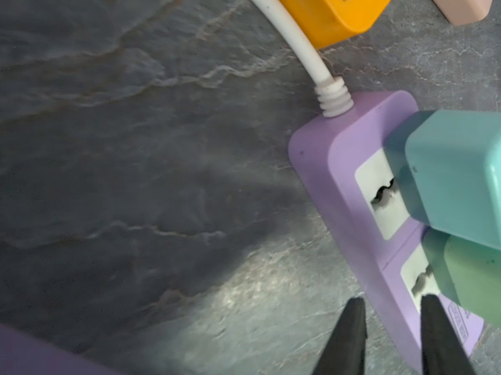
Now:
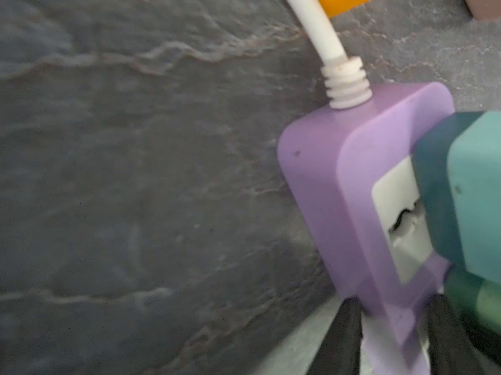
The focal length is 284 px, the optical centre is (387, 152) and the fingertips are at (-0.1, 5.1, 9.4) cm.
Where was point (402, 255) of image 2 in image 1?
[384, 219]
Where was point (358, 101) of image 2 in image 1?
[342, 111]
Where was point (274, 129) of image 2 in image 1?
[289, 123]
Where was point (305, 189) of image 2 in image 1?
[308, 177]
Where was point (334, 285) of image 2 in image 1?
[335, 241]
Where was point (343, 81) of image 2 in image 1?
[330, 97]
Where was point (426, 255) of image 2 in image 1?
[404, 219]
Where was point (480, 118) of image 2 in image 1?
[430, 116]
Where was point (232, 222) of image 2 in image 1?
[262, 188]
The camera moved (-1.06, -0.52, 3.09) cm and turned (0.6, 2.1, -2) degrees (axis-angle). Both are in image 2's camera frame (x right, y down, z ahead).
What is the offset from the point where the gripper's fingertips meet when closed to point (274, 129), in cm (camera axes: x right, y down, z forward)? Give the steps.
In image 1: (289, 123)
Lens distortion: small
Without the rotation = (289, 123) rotated by (-0.6, -2.1, 2) degrees = (278, 122)
Shift in y = 122 - 129 = -7 px, too small to triangulate
Depth ~ 8.4 cm
Right of the camera = (x - centre x) * depth / focal length = (274 - 387) * 8.4 / 284 = -3.3 cm
Down from the camera = (y - centre y) * depth / focal length = (129 - 152) * 8.4 / 284 = -0.7 cm
From the fingertips = (right, down, depth) - fingertips = (-3.3, -0.7, 8.4) - (-0.1, 5.1, 9.4) = (-3.2, -5.8, -1.0) cm
Would the fingertips close on that exact spot? no
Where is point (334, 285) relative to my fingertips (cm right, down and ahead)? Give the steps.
In image 1: (335, 241)
Lens distortion: small
Without the rotation = (335, 241) rotated by (-0.6, -2.1, 2) degrees = (321, 243)
Shift in y = 243 - 285 = -42 px
Pixels from centre = 243 - 152 = 91 px
Depth = (focal length * move down - pixels from centre * move ahead) / shift = (284 * (-0.52) - 91 * 3.09) / (-42) = (-147.68 - 281.19) / (-42) = -428.87 / (-42) = 10.2 cm
Right of the camera ~ -1.9 cm
Down from the camera ~ 4.5 cm
From the fingertips = (right, down, depth) - fingertips = (-1.9, 4.5, 10.2) - (-0.1, 5.1, 9.4) = (-1.8, -0.6, 0.8) cm
Would the fingertips close on that exact spot? maybe
